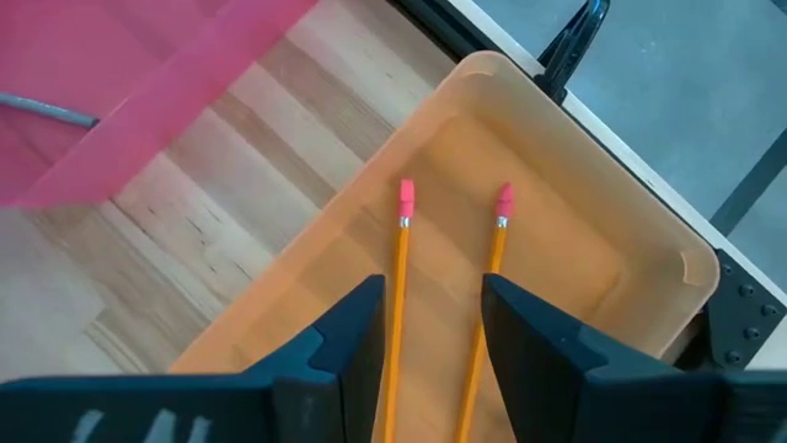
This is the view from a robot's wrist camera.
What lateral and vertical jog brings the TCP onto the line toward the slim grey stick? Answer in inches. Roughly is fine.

left 10 / up 2

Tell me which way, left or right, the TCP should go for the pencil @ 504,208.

right

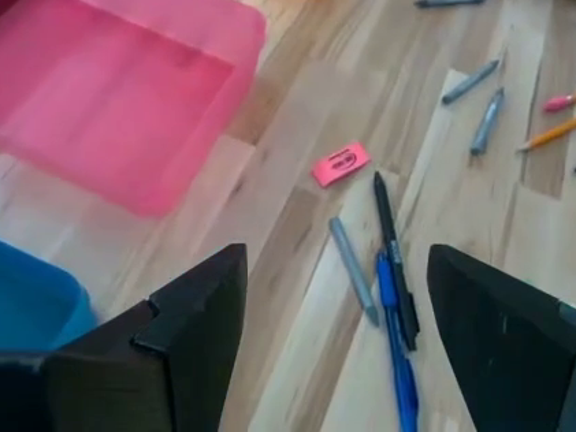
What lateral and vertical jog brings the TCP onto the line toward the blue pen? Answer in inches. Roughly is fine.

right 2 / down 7

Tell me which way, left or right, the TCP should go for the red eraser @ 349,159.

right

